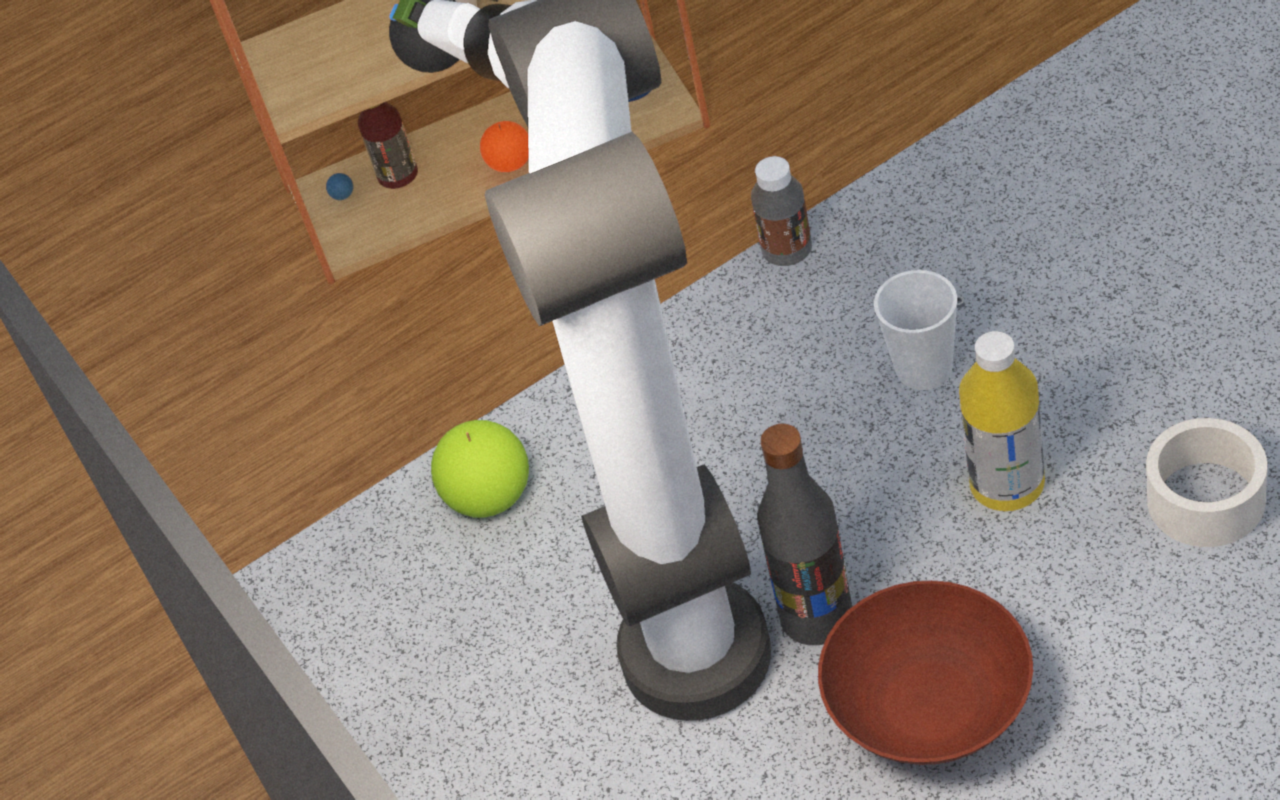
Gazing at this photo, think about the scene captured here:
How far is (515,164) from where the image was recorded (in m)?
3.54

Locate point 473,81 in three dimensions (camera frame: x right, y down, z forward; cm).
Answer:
(-25.2, -48.2, 373.7)

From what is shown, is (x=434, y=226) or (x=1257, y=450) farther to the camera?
(x=434, y=226)

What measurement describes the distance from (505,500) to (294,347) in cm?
142.4

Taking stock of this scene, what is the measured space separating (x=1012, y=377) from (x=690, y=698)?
35.6 cm

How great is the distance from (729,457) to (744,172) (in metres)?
1.45

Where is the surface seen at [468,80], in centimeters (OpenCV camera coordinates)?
(-26.0, -48.4, 374.0)

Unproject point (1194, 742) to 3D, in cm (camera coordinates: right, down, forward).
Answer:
(42.0, 25.9, 186.8)

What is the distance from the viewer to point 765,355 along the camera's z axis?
2.18 metres

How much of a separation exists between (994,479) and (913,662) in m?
0.17

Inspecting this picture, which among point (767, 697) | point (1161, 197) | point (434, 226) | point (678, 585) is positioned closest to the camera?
point (678, 585)

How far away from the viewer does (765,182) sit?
85.73 inches

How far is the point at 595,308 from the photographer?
157.5cm

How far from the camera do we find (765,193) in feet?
7.18

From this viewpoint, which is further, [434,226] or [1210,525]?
[434,226]

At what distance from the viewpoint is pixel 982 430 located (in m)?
1.96

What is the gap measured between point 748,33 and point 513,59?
1.96 m

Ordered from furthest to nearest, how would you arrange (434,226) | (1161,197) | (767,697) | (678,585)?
(434,226) > (1161,197) > (767,697) > (678,585)

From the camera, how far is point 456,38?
192.0 cm

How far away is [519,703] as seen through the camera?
1995 millimetres

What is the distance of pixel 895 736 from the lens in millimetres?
1910

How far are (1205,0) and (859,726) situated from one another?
0.87 m
